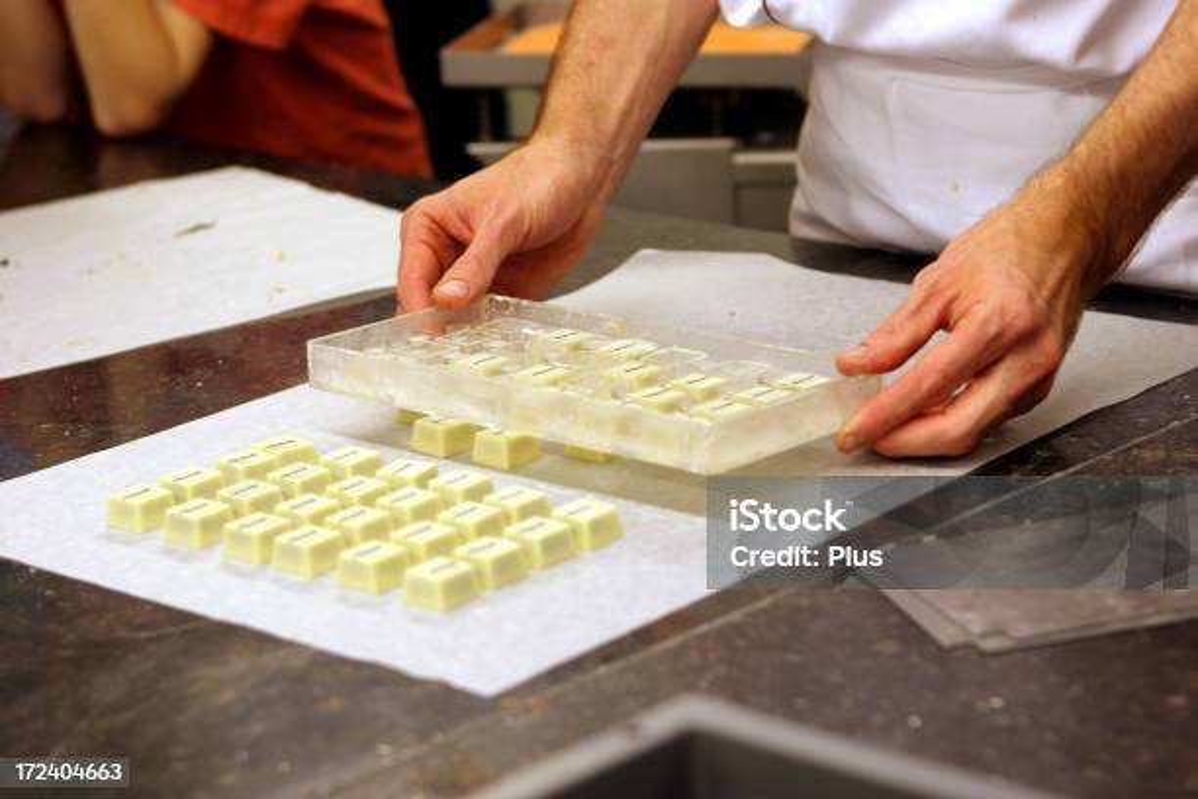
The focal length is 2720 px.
the white chocolate square @ (439, 586)_width ... 0.029 m.
the white chocolate candy @ (543, 541) long side ... 0.029 m.
